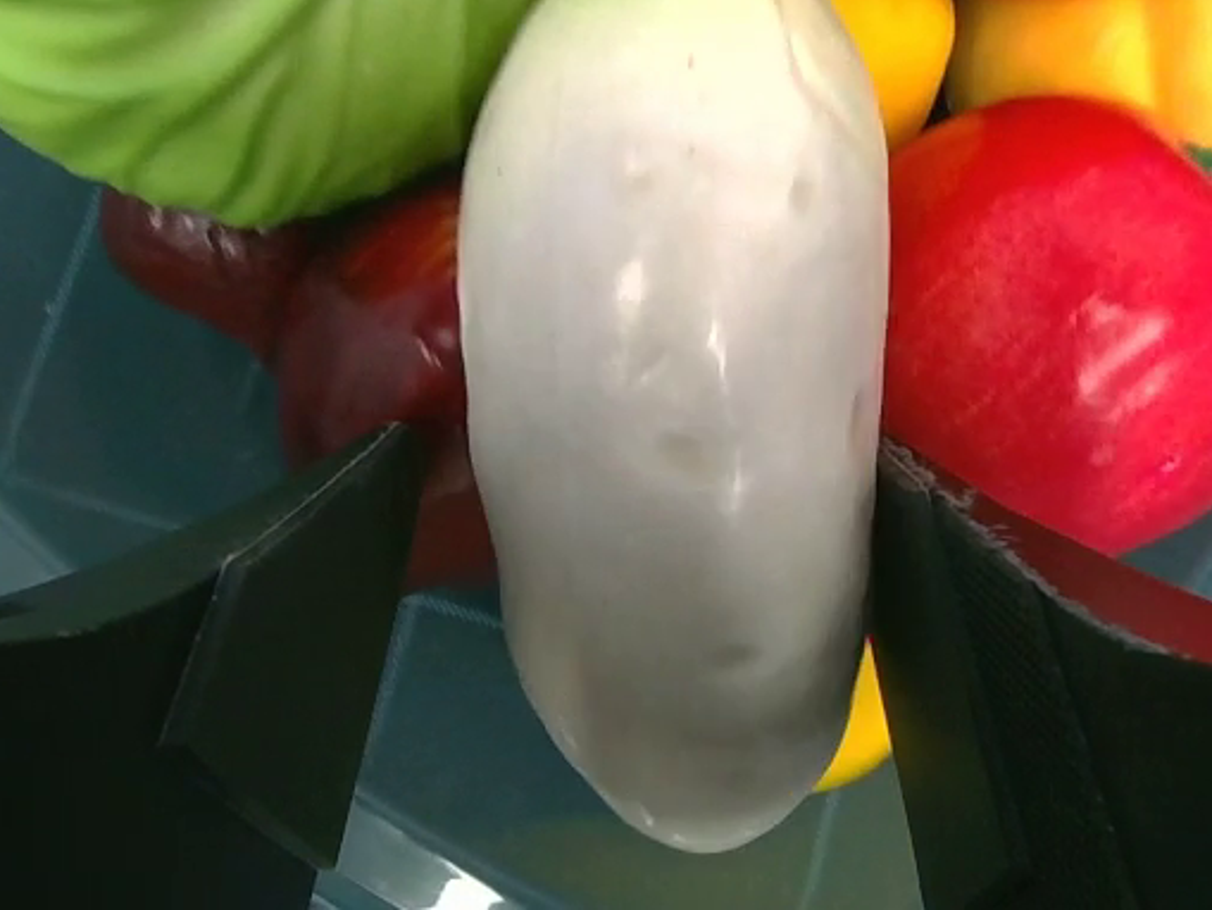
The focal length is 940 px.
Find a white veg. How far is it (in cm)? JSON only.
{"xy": [675, 206], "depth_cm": 9.6}
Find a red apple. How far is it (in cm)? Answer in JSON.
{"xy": [1108, 325], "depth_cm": 13.0}
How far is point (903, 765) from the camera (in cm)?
11.4
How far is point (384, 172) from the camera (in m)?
0.146
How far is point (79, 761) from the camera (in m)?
0.061
